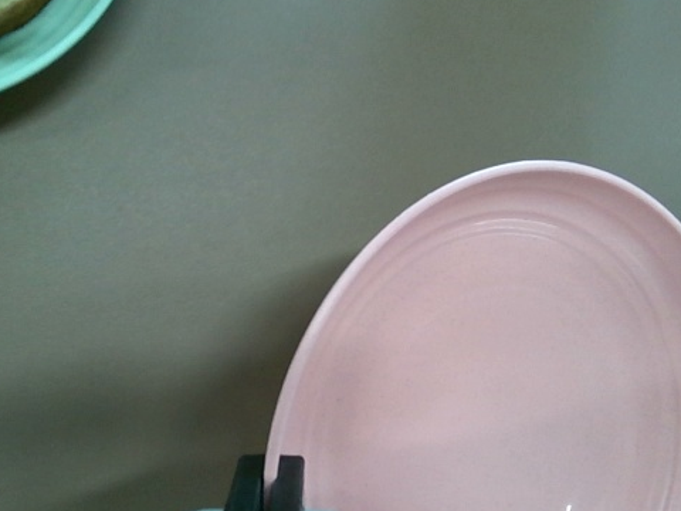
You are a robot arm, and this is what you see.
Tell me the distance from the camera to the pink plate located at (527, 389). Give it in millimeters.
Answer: 194
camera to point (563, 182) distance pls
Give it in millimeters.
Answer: 178
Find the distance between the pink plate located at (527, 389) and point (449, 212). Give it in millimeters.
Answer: 72
